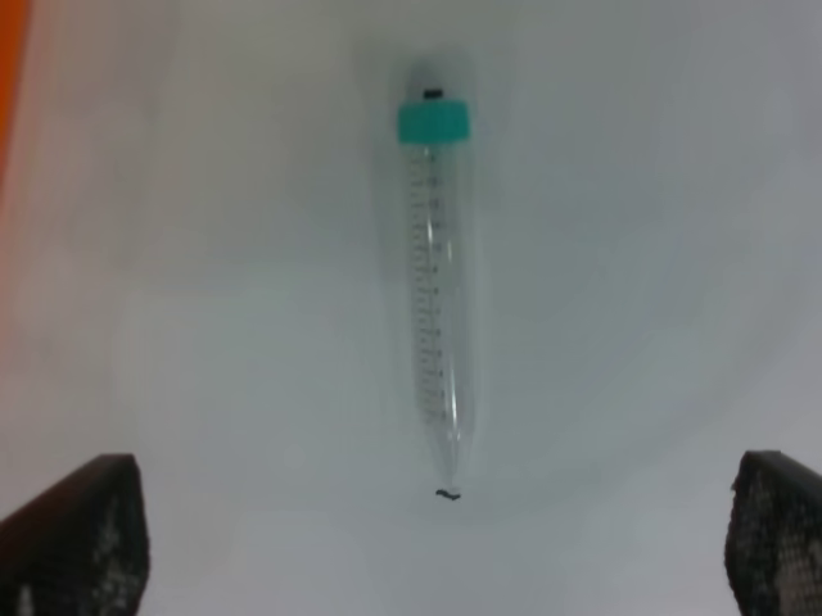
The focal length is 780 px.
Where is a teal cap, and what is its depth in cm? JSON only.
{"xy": [434, 121], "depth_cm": 23.0}
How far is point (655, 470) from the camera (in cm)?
25.6
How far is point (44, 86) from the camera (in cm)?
23.5
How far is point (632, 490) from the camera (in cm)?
25.7
